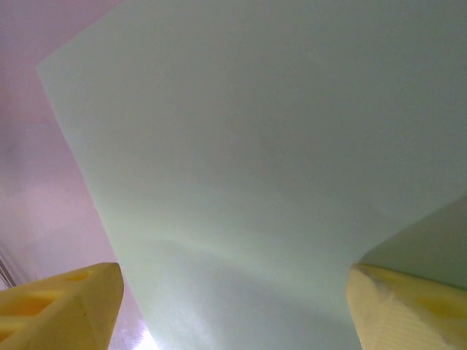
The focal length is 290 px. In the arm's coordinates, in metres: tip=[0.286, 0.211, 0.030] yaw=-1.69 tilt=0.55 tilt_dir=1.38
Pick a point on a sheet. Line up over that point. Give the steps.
Sheet: at (241, 145)
Where the gripper would land: (261, 247)
Error right in the image ≈ -0.009 m
Error up in the image ≈ 0.039 m
Image right, in the arm's axes = (cos(yaw), sin(yaw)) = (cos(-1.69), sin(-1.69)) = (-0.119, -0.993)
Image up, in the arm's axes = (-sin(yaw), cos(yaw)) = (0.993, -0.119)
Move = error right × image right + error up × image up = -0.009 × (-0.119, -0.993) + 0.039 × (0.993, -0.119) = (0.040, 0.004) m
Goal = tip + move = (0.286, 0.211) + (0.040, 0.004) = (0.326, 0.215) m
Distance to move = √(0.040² + 0.004²) = 0.040 m
Lined up before moving (within 0.02 m)? 0.040 ≥ 0.02, so no
